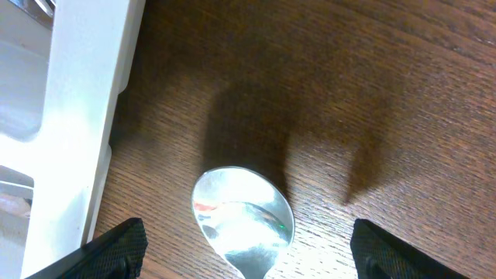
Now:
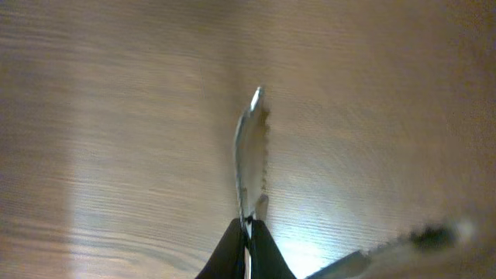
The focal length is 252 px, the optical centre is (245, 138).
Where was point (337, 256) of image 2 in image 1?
out of view
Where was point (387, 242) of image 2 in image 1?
out of view
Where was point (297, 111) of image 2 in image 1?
out of view
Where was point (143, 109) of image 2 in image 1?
[446, 150]
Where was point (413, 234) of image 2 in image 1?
out of view
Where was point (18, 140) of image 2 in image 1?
[167, 134]
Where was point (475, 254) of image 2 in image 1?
out of view
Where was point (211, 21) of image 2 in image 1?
out of view
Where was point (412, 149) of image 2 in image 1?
out of view
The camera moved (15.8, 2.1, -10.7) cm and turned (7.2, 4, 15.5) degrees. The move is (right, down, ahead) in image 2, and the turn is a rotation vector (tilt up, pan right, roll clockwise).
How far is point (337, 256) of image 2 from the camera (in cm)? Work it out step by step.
In image 1: out of view, so can't triangulate
Estimated depth: about 22.2 cm
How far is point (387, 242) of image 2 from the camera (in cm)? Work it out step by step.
In image 1: out of view, so can't triangulate
Estimated depth: about 21.9 cm
